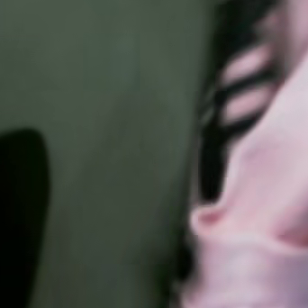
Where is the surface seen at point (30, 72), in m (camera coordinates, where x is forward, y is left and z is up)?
(0.119, 0.028, 0.019)

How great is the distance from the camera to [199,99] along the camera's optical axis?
0.13m

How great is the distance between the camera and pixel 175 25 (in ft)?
0.41

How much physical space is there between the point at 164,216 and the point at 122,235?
0.041 ft

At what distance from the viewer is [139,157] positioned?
13.1cm

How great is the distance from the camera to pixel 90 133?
0.13 meters

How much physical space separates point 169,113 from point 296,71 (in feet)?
0.12

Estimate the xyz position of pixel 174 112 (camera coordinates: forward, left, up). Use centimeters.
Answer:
(13.0, -0.6, 1.1)

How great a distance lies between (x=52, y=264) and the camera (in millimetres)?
129

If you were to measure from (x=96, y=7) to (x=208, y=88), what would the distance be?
33 millimetres

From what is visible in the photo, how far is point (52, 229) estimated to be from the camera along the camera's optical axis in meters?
0.13

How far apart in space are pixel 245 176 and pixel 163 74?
3.5 centimetres

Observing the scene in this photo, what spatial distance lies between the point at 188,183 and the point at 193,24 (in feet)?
0.13

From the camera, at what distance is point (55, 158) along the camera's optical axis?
0.408 feet

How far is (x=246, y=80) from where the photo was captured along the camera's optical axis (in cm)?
11.7

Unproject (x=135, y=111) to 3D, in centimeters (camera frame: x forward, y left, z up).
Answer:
(12.8, 0.4, 1.1)

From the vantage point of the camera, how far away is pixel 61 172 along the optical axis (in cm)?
12.5
